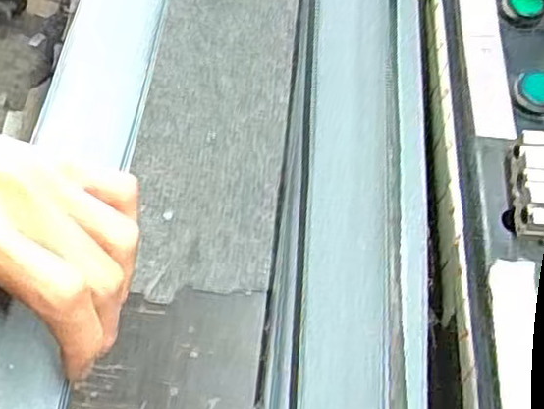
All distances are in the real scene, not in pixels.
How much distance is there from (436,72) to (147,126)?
8.57 inches

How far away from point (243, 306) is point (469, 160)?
6.82 inches

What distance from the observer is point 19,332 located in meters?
0.274

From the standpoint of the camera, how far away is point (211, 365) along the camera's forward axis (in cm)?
44.4

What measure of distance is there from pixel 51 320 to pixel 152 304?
22.5 cm

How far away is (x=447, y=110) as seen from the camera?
0.473 meters

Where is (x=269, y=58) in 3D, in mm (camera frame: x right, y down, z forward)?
(-2, -117, 540)

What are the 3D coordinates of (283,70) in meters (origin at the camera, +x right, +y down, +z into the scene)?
(0.009, -0.106, 0.536)

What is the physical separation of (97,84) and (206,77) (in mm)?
89

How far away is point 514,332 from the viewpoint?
38.1 centimetres

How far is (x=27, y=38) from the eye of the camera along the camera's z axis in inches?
64.25

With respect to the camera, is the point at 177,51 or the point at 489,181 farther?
the point at 177,51

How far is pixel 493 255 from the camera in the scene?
39.6cm

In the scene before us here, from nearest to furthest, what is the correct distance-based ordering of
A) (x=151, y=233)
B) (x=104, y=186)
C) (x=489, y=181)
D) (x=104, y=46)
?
(x=104, y=186)
(x=489, y=181)
(x=151, y=233)
(x=104, y=46)

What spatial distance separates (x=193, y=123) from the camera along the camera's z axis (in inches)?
20.34

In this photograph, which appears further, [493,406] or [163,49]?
[163,49]

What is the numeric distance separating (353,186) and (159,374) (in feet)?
0.576

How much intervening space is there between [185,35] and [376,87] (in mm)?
174

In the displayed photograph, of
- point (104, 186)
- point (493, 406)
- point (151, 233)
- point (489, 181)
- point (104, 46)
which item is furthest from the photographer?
point (104, 46)

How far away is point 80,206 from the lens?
0.896 ft

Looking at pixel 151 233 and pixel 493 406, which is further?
pixel 151 233

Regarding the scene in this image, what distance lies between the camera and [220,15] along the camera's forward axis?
1.838ft

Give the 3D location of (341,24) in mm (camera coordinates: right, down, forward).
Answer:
(53, -138, 518)
